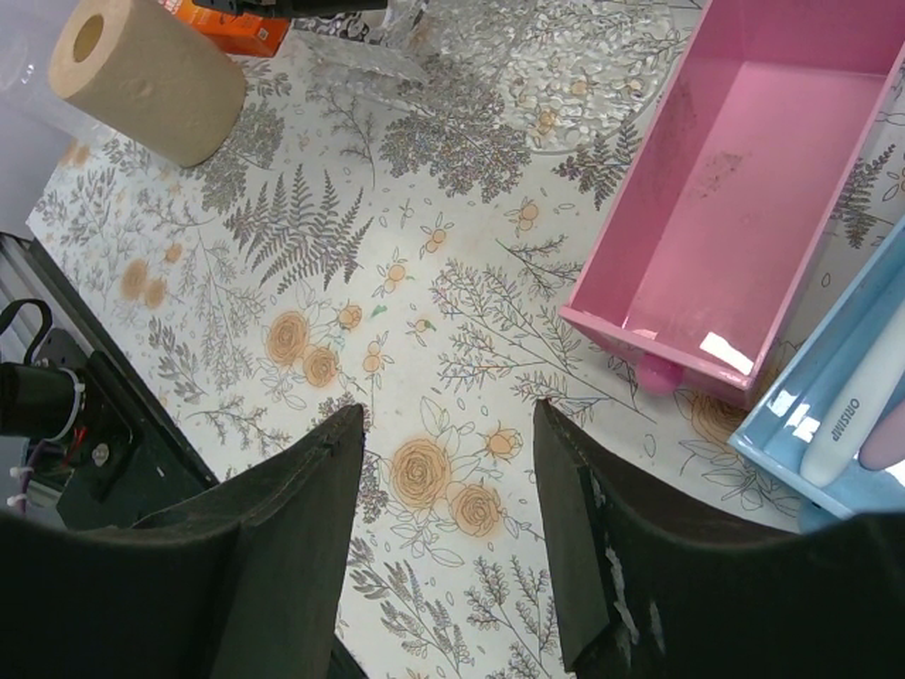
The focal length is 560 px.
Q: Pick whichever of the white toothbrush and the paper roll is closer to the fingertips.
A: The white toothbrush.
Q: Sideways move to line up with the pink bin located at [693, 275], please. I need it in millimetres.
A: 118 millimeters to the right.
Q: To get my fingers lined up with the pink handle located at [658, 375], which way and how far do I move sideways (millimetres)?
A: 86 millimeters to the right.
Q: What is the projected distance from the fingertips to the pink bin along the approach direction (millimetres)?
A: Approx. 119 millimeters.
Q: What's the remaining forward stroke to the pink handle located at [658, 375] (millimetres)?
A: Approx. 57 millimeters.
